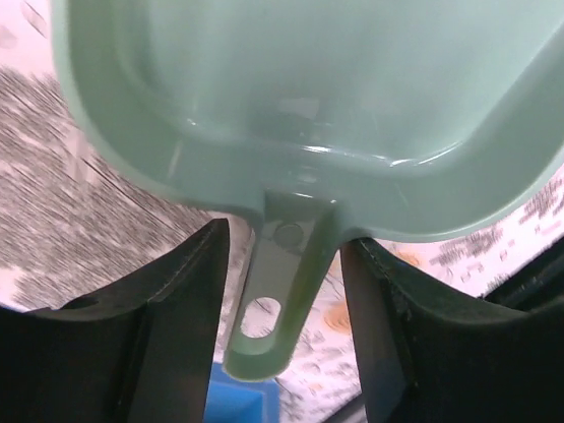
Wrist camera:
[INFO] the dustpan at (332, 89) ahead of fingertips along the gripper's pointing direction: 2 cm
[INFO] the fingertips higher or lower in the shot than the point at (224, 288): higher
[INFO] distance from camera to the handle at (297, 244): 14 cm
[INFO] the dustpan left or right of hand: right
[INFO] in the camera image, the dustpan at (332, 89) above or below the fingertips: above
